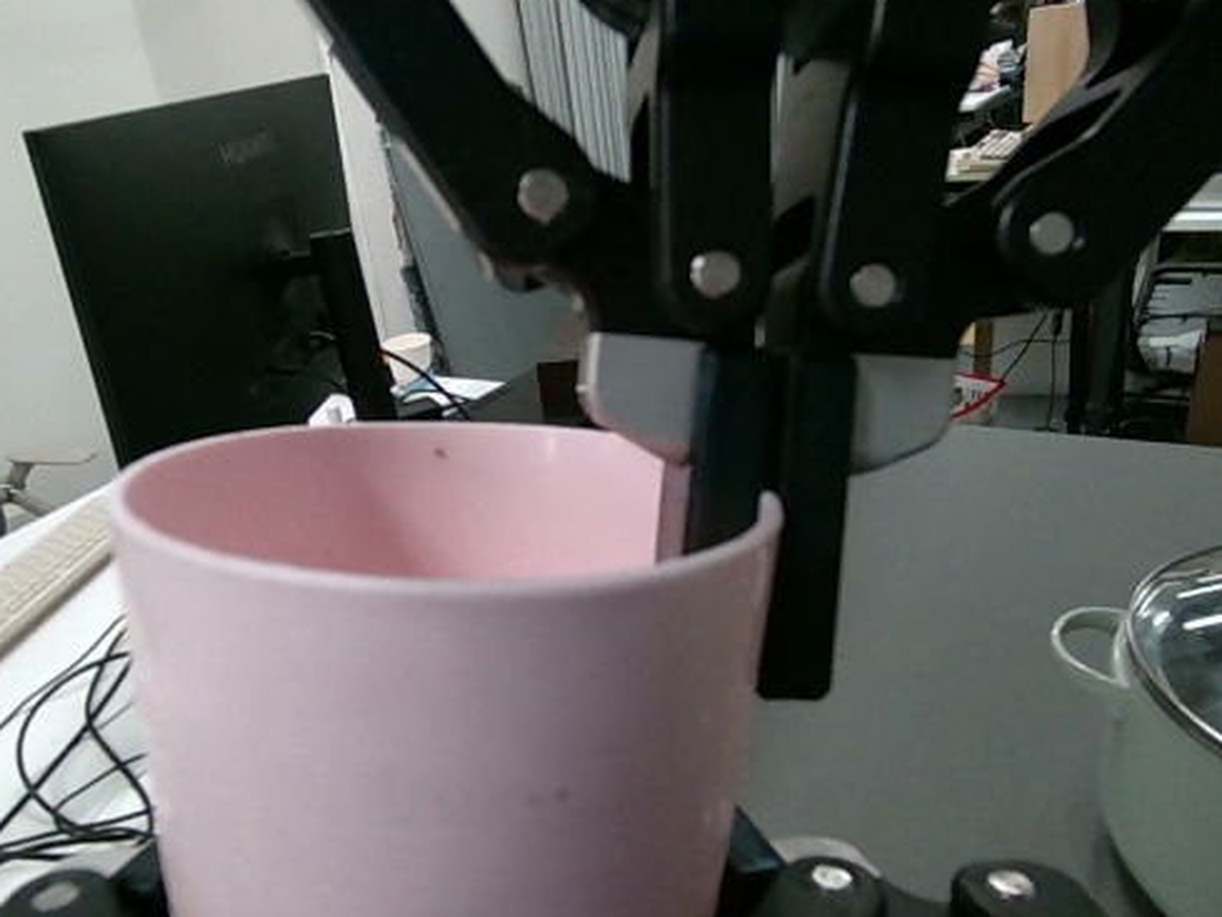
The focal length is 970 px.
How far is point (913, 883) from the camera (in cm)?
54.6
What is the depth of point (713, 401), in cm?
13.7
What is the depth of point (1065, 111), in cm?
14.7
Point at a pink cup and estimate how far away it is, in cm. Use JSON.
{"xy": [443, 710], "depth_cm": 9.8}
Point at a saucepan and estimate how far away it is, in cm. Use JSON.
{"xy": [1210, 680], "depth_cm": 45.4}
